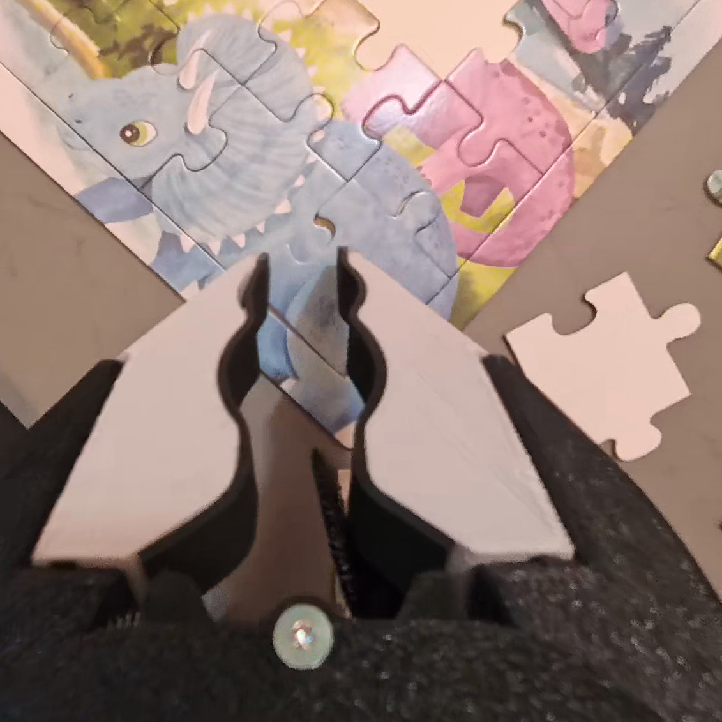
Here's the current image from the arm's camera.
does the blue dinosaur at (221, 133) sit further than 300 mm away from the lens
no
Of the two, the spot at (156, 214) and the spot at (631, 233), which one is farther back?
spot at (631, 233)
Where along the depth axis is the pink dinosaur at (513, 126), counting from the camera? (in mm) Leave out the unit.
170
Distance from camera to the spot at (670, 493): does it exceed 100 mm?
yes
